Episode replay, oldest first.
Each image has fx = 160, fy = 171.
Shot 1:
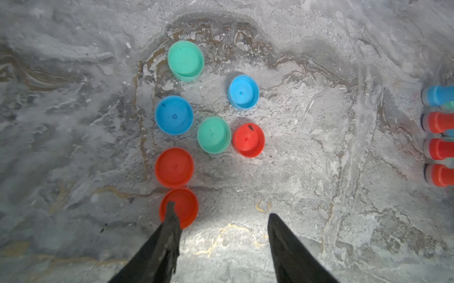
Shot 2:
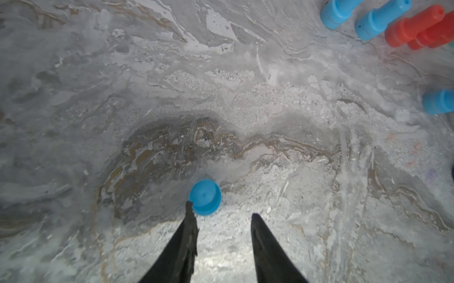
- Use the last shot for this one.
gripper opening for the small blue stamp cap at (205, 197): 24 millimetres.
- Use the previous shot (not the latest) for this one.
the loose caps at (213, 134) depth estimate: 124 millimetres.
